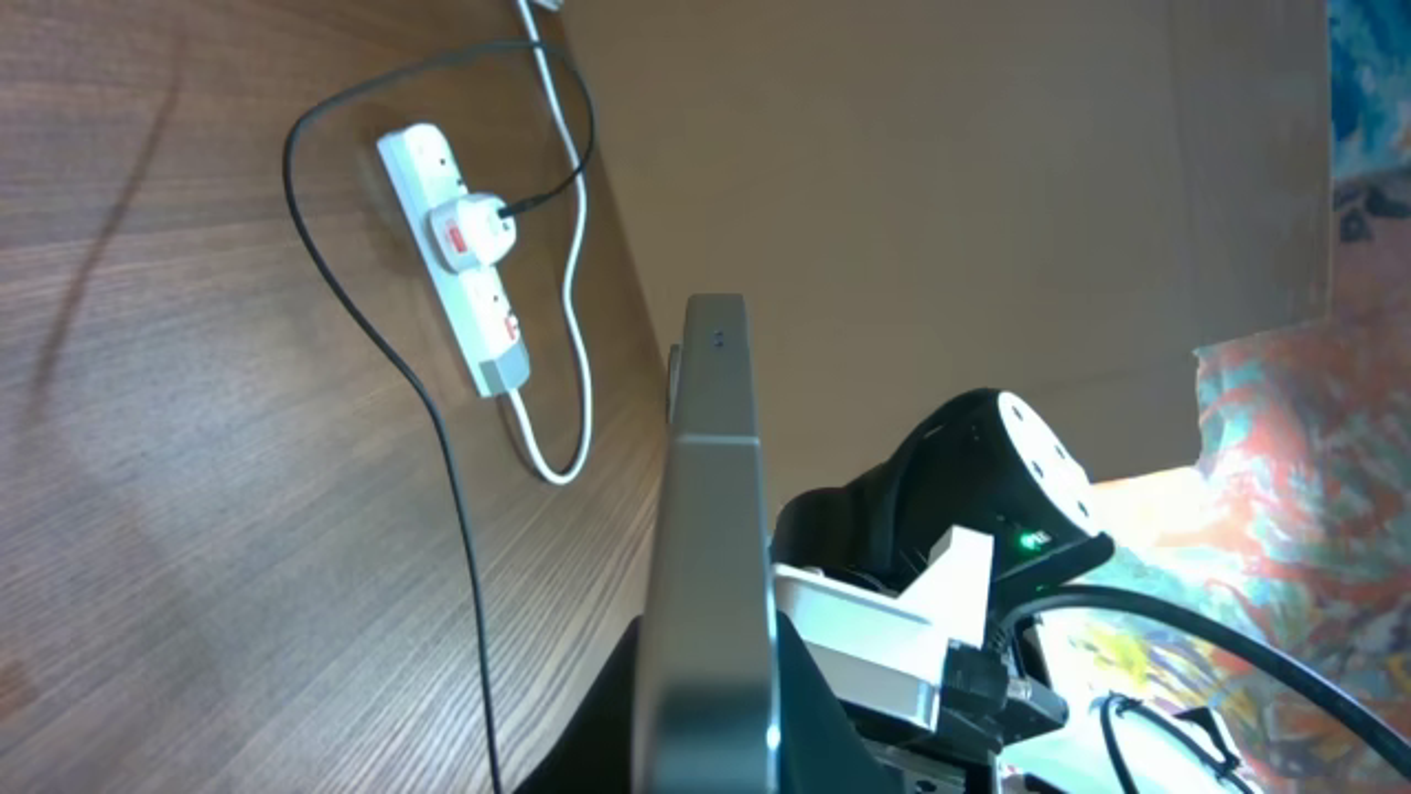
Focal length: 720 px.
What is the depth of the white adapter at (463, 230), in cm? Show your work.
Physical span: about 20.5 cm
Edges: (419, 124), (525, 380)
Apparent span = sqrt((525 - 419)^2 + (380 - 124)^2) = 277 px
Depth = focal length * physical span / apparent span = 720 * 20.5 / 277 = 53.3 cm
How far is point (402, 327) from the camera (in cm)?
48.7
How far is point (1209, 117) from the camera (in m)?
0.743
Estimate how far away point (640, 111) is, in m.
0.887
